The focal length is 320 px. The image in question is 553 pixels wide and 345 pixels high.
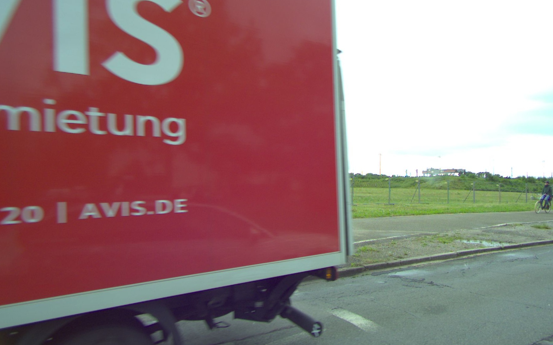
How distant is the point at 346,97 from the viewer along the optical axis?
263cm

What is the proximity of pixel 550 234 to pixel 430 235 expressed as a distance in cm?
442

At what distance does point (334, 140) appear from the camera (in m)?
2.56

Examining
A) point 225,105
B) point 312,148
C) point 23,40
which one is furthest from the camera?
point 312,148

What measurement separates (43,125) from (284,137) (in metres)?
1.42

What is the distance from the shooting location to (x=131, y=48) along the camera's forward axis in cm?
184

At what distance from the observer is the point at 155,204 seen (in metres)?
1.85

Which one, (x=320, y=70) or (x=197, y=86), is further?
(x=320, y=70)

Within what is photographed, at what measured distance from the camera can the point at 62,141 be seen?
1.68 meters

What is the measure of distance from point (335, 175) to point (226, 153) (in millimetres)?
918

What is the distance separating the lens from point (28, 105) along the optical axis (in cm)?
161

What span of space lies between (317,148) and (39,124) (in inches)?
68.2

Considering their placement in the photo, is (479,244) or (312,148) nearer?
(312,148)

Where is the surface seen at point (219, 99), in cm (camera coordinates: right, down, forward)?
(-37, -46, 209)

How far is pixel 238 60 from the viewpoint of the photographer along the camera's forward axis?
7.12 ft

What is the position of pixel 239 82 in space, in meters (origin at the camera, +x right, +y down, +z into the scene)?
(-0.25, -0.58, 2.17)

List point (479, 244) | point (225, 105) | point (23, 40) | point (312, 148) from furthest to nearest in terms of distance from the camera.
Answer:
point (479, 244) > point (312, 148) > point (225, 105) > point (23, 40)

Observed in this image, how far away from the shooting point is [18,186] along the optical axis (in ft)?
5.09

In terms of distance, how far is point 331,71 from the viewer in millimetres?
2576

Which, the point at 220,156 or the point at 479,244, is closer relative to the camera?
the point at 220,156

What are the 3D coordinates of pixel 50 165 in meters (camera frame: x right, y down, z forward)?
(-1.16, -0.03, 1.63)

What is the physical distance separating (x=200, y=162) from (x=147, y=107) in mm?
436

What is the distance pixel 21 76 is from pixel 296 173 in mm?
1669
